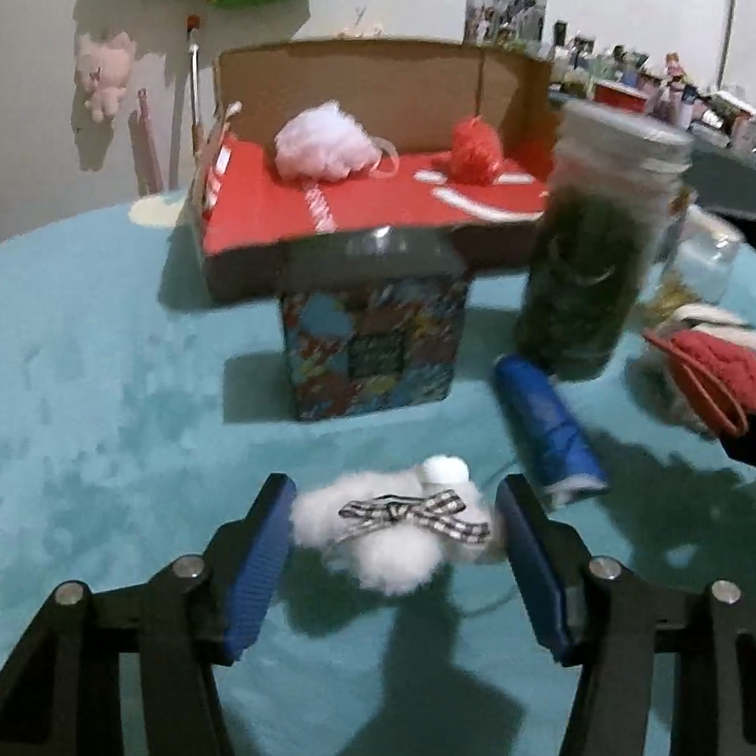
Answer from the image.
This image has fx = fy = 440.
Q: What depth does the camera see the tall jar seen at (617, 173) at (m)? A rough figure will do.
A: 0.14 metres
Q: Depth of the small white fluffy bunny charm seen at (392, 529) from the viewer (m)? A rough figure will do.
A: 0.11 metres
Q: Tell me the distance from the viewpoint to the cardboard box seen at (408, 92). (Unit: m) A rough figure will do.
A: 0.40 metres
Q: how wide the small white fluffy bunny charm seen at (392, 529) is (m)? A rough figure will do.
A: 0.04 metres
